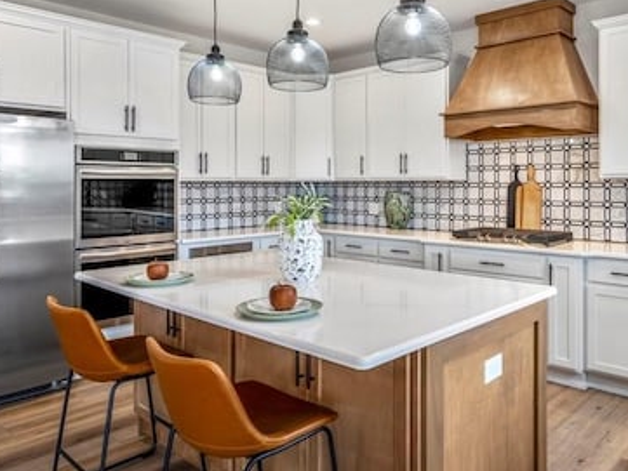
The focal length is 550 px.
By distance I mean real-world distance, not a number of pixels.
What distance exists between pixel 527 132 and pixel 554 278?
1237mm

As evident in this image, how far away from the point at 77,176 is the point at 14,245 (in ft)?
1.94

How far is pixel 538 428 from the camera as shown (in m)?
2.23

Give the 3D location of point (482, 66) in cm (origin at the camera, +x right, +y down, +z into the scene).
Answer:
(133, -133, 410)

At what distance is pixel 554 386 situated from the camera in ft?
12.1

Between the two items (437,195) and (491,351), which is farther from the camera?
(437,195)

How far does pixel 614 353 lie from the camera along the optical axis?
3.41 metres

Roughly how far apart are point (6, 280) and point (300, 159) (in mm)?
2874

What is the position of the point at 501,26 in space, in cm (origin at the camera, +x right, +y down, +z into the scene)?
(145, -161, 399)

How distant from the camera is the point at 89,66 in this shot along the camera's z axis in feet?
12.7

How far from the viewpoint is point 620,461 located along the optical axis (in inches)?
105

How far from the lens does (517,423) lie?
211cm

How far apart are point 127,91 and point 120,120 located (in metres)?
0.23

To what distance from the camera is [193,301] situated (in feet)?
7.17

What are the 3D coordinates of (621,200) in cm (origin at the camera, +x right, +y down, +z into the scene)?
(226, -26, 384)

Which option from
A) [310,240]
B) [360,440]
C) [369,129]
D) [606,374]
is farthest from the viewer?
[369,129]

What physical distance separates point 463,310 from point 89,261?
2862 millimetres

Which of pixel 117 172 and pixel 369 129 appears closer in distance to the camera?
pixel 117 172

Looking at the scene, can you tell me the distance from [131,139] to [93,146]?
1.03ft

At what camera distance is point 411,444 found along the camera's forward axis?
173cm

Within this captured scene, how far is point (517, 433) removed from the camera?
6.94 feet

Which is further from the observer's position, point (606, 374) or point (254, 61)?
point (254, 61)

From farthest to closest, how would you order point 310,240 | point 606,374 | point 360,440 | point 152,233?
point 152,233
point 606,374
point 310,240
point 360,440
